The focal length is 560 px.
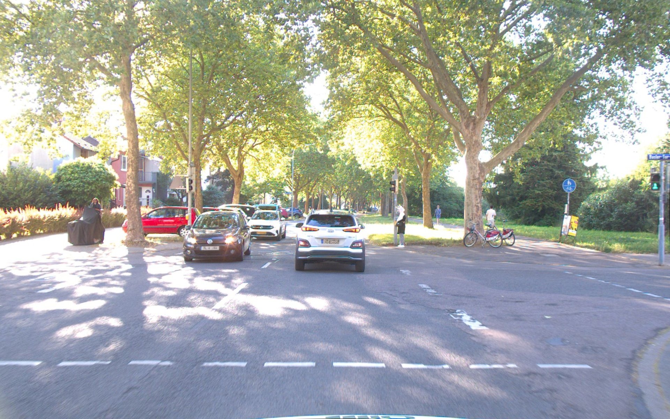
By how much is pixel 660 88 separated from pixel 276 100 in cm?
2389

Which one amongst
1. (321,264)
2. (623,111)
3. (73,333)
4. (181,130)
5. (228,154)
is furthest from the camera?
(228,154)

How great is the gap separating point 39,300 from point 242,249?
7414mm

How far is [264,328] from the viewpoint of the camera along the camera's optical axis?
7490 millimetres

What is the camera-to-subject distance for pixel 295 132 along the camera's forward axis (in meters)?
42.5

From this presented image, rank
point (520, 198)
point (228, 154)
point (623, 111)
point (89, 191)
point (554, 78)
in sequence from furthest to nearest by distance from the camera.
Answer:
1. point (520, 198)
2. point (228, 154)
3. point (89, 191)
4. point (623, 111)
5. point (554, 78)

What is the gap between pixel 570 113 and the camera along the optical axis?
97.3 feet

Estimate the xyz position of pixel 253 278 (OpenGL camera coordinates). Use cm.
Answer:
(-196, -155, -1266)

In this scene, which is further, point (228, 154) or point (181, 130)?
point (228, 154)

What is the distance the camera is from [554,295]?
11003 millimetres

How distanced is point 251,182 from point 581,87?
3116 cm

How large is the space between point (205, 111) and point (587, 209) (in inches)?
1197

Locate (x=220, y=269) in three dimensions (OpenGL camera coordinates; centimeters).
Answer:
(-319, -159, -1489)

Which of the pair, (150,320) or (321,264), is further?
(321,264)

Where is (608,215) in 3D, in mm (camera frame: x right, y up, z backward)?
(20473, -698, -42994)

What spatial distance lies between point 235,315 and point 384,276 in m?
5.92

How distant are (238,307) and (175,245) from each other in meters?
15.7

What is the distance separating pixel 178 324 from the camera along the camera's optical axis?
25.4 ft

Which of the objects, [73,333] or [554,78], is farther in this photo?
[554,78]

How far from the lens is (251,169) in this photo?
5198cm

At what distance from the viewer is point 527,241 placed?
27286mm

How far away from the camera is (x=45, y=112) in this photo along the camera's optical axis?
21.3 metres

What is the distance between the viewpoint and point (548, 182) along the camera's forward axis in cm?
5432
